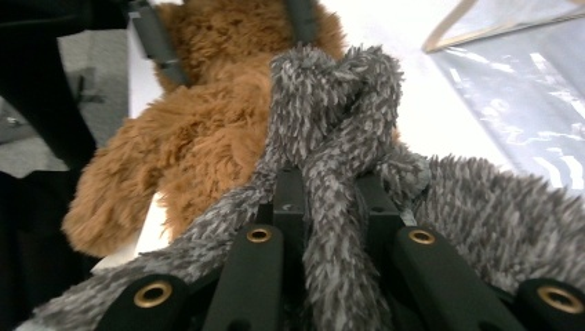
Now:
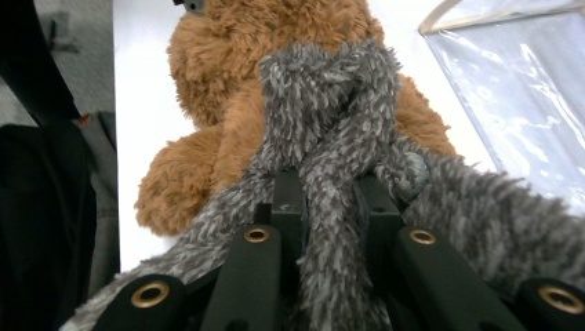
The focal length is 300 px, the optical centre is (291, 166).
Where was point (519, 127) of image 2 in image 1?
[542, 136]
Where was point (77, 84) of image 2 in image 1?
[102, 131]
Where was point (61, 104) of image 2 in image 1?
[85, 149]
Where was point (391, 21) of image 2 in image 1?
[395, 43]
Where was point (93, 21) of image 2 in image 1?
[116, 72]
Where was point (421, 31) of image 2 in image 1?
[426, 49]
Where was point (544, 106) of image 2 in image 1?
[565, 112]
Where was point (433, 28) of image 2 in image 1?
[438, 45]
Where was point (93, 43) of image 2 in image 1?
[116, 92]
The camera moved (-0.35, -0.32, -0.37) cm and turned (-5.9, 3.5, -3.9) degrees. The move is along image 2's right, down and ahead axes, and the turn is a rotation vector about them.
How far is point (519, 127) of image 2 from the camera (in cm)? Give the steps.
Match in image 1: (542, 136)
Lens distortion: small
With the camera's turn undone = (542, 136) rotated by (5.9, -3.5, 3.9) degrees = (518, 123)
Disparity in y = 123 - 127 = -4 px, too small to triangulate
Depth by eye ≈ 26.7 cm
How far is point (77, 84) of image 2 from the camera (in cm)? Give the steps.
Match in image 1: (102, 131)
Lens distortion: small
With the camera's turn undone = (102, 131) rotated by (5.9, -3.5, 3.9) degrees = (75, 83)
Disparity in x = 75 - 77 = -2 px, too small to triangulate
Depth by eye ≈ 108.3 cm
